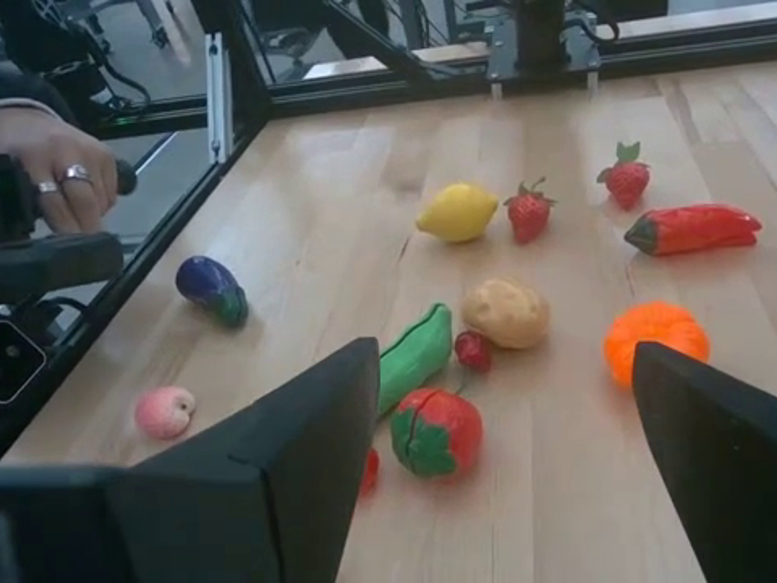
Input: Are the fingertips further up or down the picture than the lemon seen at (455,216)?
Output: In the picture, the fingertips appear further down.
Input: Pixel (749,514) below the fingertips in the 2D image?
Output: Yes.
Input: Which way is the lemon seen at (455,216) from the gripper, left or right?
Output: left
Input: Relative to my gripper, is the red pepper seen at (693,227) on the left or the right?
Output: Right!
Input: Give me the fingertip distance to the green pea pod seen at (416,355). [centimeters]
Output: Around 19.4 cm to the green pea pod seen at (416,355).
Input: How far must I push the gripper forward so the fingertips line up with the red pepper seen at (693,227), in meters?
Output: Around 0.244 m forward.
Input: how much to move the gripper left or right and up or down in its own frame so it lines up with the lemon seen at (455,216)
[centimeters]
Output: To line the gripper up with the lemon seen at (455,216) in its own frame, it should move 1.2 cm left and 3.3 cm down.
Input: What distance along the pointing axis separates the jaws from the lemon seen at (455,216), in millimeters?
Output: 297 mm.
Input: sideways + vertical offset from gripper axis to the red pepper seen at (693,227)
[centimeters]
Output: The sideways and vertical offset from the gripper's axis to the red pepper seen at (693,227) is 14.7 cm right and 2.9 cm down.
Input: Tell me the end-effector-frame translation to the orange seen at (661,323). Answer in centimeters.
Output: The TCP reaches the orange seen at (661,323) after a tool-frame translation of 9.5 cm right, 5.7 cm down and 15.2 cm forward.
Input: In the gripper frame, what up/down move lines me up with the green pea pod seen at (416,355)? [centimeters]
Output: In gripper coordinates, the vertical correction needed to align with the green pea pod seen at (416,355) is 8.5 cm down.
